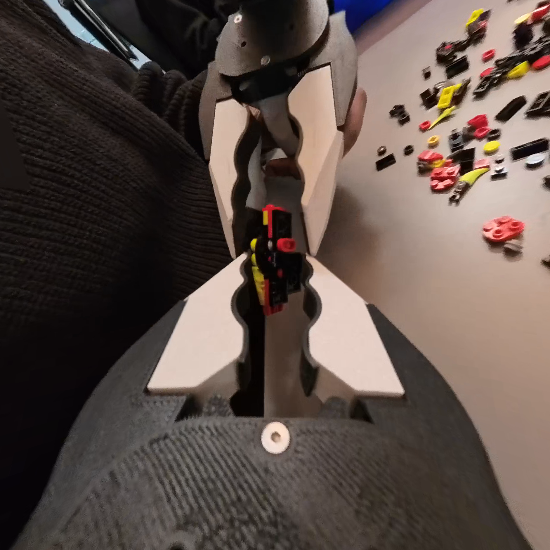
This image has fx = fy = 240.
The camera's distance to point (479, 153) is greater than its distance to point (52, 315) by thirty-six millimetres.
Point (206, 24) has a depth from the camera of seven hundred forty-six millimetres.
From the lens, point (395, 205) is about one hundred ninety-one millimetres away.
Point (455, 27) is at a depth of two hundred thirty-seven millimetres.
The depth of point (163, 186) is two hundred sixteen millimetres.
